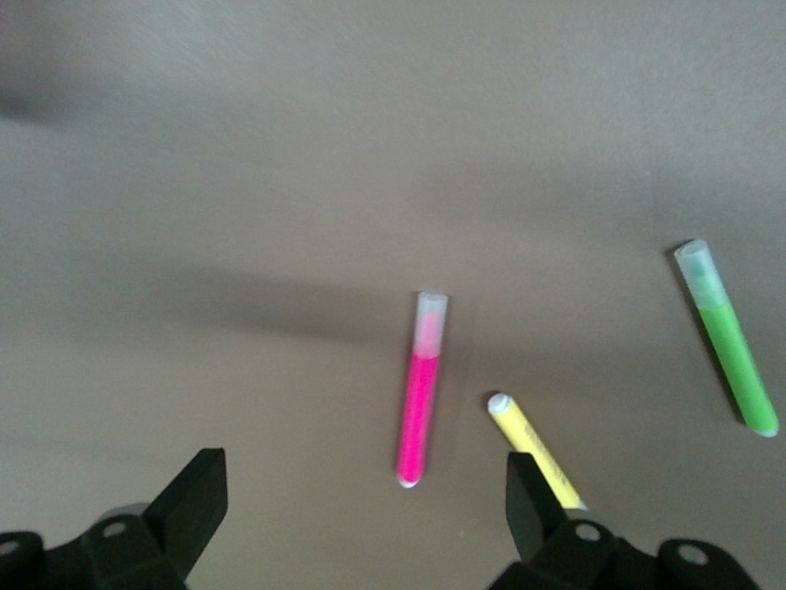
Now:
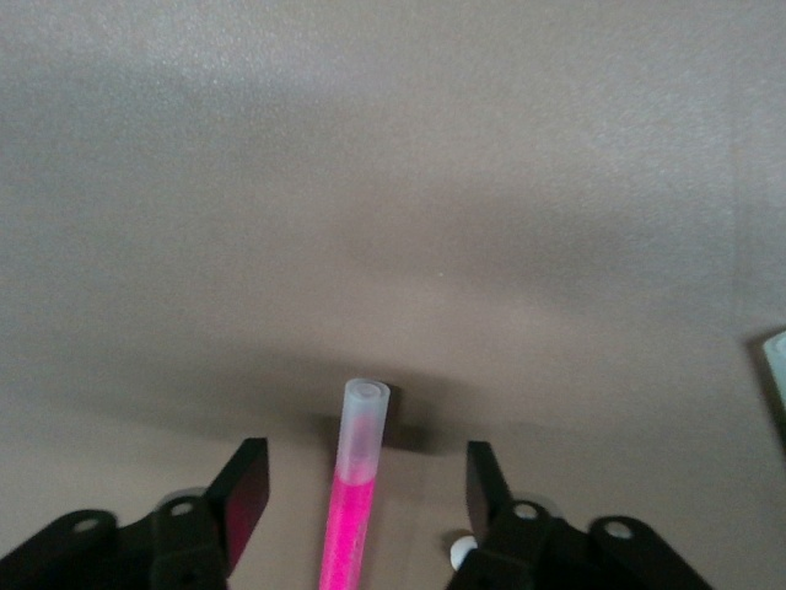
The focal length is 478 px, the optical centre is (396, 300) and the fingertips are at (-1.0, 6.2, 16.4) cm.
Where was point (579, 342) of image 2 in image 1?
[563, 259]
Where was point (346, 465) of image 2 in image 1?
[420, 346]
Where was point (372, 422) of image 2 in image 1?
[437, 317]
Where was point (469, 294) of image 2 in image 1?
[494, 232]
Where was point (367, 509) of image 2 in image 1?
[435, 375]
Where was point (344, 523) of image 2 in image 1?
[419, 385]
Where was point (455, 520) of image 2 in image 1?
[491, 384]
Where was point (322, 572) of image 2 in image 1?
[405, 420]
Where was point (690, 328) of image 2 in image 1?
[630, 245]
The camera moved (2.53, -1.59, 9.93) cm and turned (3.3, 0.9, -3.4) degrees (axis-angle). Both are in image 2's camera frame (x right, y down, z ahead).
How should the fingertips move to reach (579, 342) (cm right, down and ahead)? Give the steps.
In image 1: (563, 259)
Lens distortion: small
With the camera's turn undone = (563, 259) rotated by (-3.3, -0.9, 3.4) degrees = (555, 296)
Shift in y = 296 − 342 = -46 px
Pixels from centre = 296 − 300 = -4 px
Depth = (focal length × move down − pixels from centre × move ahead) ÷ shift = (478 × (-1.59) − (-4) × 9.93) ÷ (-46) = (-760.02 − (-39.72)) ÷ (-46) = -720.3 ÷ (-46) = 15.7 cm
Right of the camera = (x − centre x) × depth ÷ focal length = (579 − 396) × 15.7 ÷ 478 = 6.0 cm
Down from the camera = (y − centre y) × depth ÷ focal length = (342 − 300) × 15.7 ÷ 478 = 1.4 cm
Offset = (right, down, depth) − fingertips = (6.0, 1.4, 15.7) − (-1.0, 6.2, 16.4) = (7.0, -4.8, -0.7) cm
Between the fingers? no
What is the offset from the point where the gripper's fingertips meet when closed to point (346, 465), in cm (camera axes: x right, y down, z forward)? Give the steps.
In image 1: (420, 346)
Lens distortion: small
With the camera's turn undone = (420, 346) rotated by (-3.3, -0.9, 3.4) degrees = (409, 375)
Shift in y = 375 − 465 = -90 px
Pixels from centre = 375 − 300 = 75 px
Depth = (focal length × move down − pixels from centre × move ahead) ÷ shift = (478 × (-1.59) − 75 × 9.93) ÷ (-90) = (-760.02 − 744.75) ÷ (-90) = -1504.77 ÷ (-90) = 16.7 cm
Right of the camera = (x − centre x) × depth ÷ focal length = (346 − 396) × 16.7 ÷ 478 = -1.7 cm
Down from the camera = (y − centre y) × depth ÷ focal length = (465 − 300) × 16.7 ÷ 478 = 5.8 cm
Offset = (right, down, depth) − fingertips = (-1.7, 5.8, 16.7) − (-1.0, 6.2, 16.4) = (-0.7, -0.4, 0.3) cm
Between the fingers? yes
